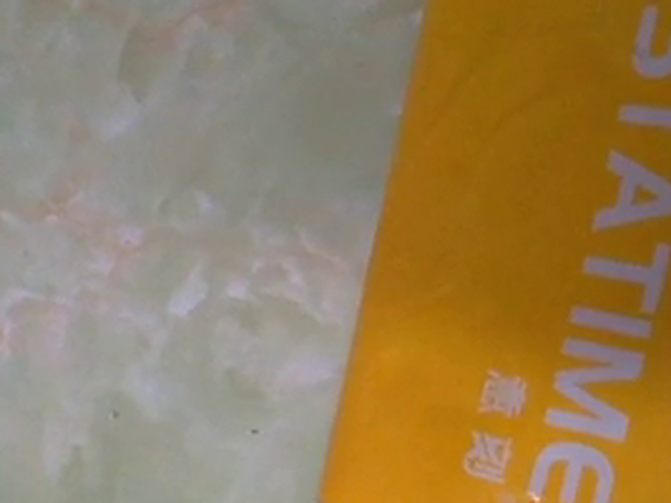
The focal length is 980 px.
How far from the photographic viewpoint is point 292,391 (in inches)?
9.50

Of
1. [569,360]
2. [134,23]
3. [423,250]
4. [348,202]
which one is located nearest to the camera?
[569,360]

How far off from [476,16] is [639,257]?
0.210 ft

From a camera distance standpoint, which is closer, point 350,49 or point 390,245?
point 390,245

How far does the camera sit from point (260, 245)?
25.0cm

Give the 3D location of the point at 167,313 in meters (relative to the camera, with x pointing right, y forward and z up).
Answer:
(-0.044, 0.257, -0.016)

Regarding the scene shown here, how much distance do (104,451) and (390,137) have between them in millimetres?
112

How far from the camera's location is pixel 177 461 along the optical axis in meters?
0.25

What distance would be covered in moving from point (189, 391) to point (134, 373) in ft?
0.06

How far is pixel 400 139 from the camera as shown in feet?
0.74

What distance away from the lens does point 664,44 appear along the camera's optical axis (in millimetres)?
194

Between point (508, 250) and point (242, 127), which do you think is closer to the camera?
point (508, 250)

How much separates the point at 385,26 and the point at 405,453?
0.10m

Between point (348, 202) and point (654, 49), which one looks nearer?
point (654, 49)

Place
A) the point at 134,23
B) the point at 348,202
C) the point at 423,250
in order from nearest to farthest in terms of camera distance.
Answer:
the point at 423,250 → the point at 348,202 → the point at 134,23

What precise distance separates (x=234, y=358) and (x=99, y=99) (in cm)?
8.3

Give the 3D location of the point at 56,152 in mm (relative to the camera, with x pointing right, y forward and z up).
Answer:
(-78, 277, 27)

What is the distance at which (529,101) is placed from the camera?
0.673 ft

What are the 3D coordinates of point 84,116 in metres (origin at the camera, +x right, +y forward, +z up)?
(-0.069, 0.275, 0.036)

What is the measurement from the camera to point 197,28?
264 millimetres

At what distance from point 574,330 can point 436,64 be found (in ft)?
0.22

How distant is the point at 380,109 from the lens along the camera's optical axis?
24.2 cm

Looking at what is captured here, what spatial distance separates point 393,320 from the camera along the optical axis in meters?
0.21
